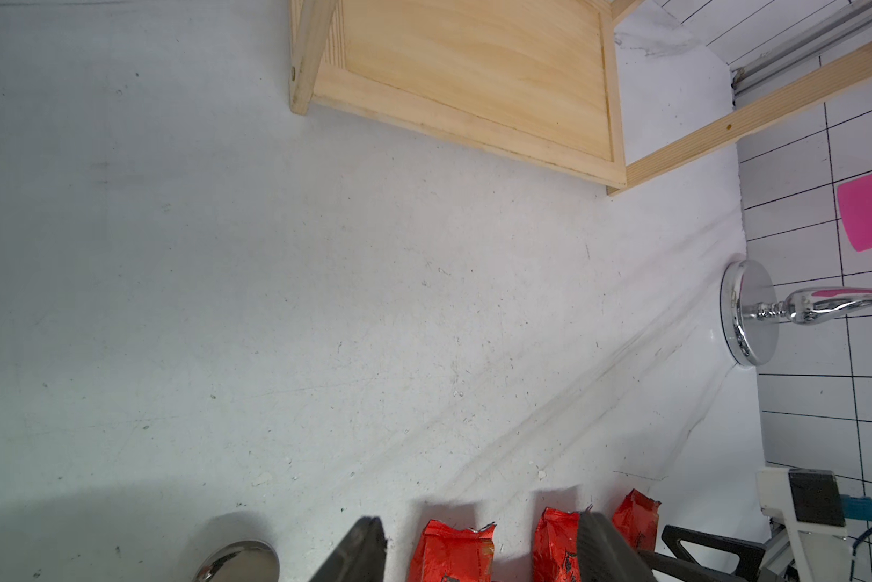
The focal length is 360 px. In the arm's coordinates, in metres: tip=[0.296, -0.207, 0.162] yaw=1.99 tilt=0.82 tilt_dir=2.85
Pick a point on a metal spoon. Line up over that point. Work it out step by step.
Metal spoon: at (233, 578)
Spot straight below the gripper: (328, 440)
Error right in the image ≈ -0.044 m
Error up in the image ≈ -0.050 m
Image right, in the arm's axes = (cos(yaw), sin(yaw)) = (cos(1.99), sin(1.99)) = (-0.407, 0.913)
Image up, in the arm's axes = (-sin(yaw), cos(yaw)) = (-0.913, -0.407)
Move = error right × image right + error up × image up = -0.044 × (-0.407, 0.913) + (-0.050) × (-0.913, -0.407) = (0.064, -0.020) m
New position = tip + move = (0.296, -0.207) + (0.064, -0.020) = (0.360, -0.227) m
Length of the move = √(0.064² + (-0.020)²) = 0.067 m
Lined up before moving (within 0.02 m)? 0.067 ≥ 0.02, so no
